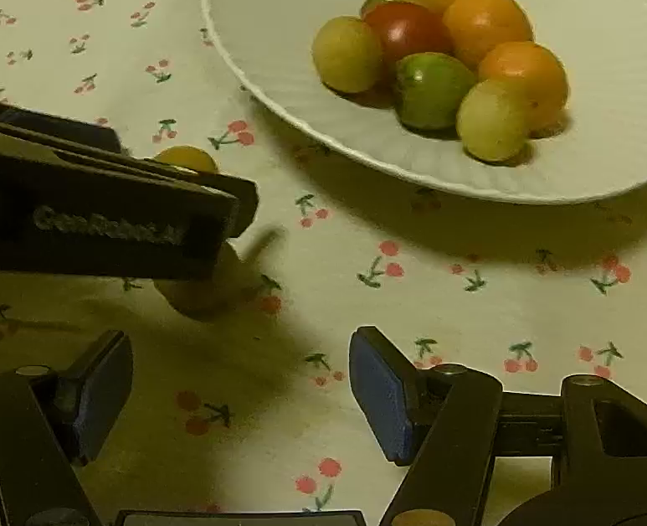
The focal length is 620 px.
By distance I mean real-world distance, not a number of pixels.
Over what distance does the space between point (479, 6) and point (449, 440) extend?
197mm

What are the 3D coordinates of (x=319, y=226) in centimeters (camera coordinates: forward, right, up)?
(21.6, -0.1, 1.3)

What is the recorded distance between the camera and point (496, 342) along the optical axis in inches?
7.72

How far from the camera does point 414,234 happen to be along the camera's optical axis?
0.710 feet

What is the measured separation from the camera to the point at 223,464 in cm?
17.2

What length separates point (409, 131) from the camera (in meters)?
0.214

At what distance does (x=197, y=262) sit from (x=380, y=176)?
0.119 metres

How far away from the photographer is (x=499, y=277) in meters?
0.209

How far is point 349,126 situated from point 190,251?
0.094 metres

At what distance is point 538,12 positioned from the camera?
0.273 m

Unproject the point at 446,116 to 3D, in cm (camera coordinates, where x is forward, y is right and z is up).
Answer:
(20.6, 4.3, 4.9)

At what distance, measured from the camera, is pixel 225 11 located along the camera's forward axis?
221mm

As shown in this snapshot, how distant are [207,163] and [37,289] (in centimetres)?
7.3

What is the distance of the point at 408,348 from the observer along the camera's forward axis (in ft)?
0.636

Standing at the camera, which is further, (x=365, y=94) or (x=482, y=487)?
(x=365, y=94)

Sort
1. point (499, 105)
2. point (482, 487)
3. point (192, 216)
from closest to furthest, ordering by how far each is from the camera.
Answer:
1. point (482, 487)
2. point (192, 216)
3. point (499, 105)

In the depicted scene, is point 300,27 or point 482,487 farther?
point 300,27

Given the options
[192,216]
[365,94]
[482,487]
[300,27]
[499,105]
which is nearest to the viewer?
[482,487]

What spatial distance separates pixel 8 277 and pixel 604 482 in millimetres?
194

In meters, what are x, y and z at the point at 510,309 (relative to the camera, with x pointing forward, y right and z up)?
(0.202, 0.063, -0.016)

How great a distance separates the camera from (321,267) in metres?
0.208

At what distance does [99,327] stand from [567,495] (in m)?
0.161

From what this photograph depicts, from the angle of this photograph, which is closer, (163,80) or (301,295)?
(301,295)
